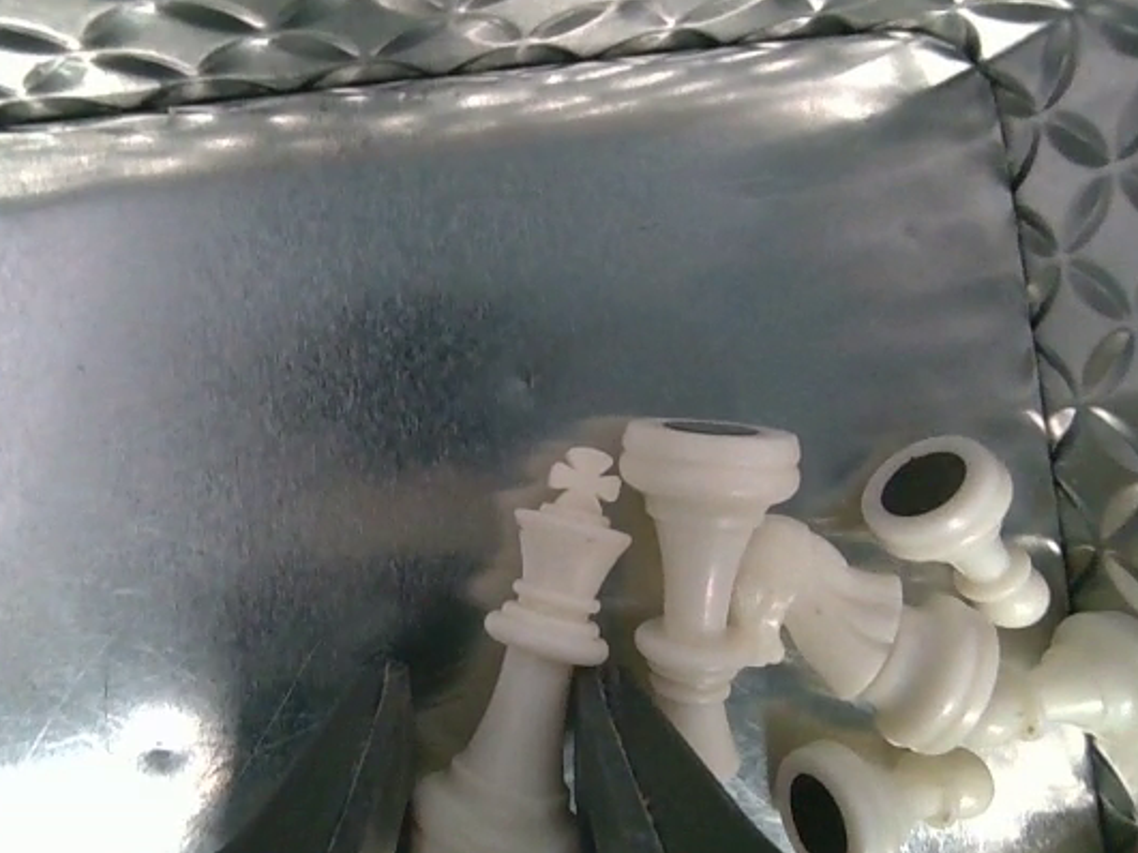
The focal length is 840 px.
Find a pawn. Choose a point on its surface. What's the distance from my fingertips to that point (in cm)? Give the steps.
Where the fingertips would meet: pixel (496, 718), depth ≈ 9.5 cm
Pawn: pixel (937, 502), depth ≈ 9.3 cm
Ahead = object depth - fingertip depth = 9.3 - 9.5 = -0.2 cm
Right of the fingertips ≈ 4.9 cm
Down from the fingertips ≈ -2.5 cm
Straight-line distance = sqrt(ahead^2 + right^2 + down^2) = sqrt((-0.2)^2 + 4.9^2 + (-2.5)^2) = 5.5 cm
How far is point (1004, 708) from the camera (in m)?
0.095
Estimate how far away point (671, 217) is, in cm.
10.2
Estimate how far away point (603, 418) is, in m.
0.102
